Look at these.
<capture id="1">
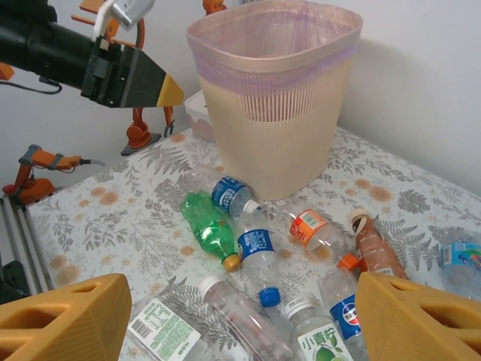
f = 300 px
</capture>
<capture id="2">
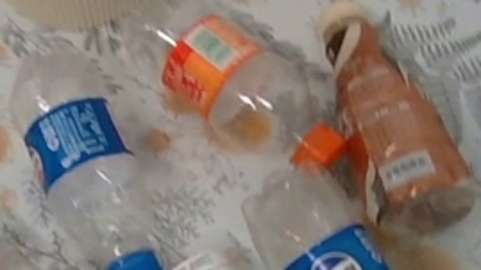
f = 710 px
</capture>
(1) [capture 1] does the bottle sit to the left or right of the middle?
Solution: right
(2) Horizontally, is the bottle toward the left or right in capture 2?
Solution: left
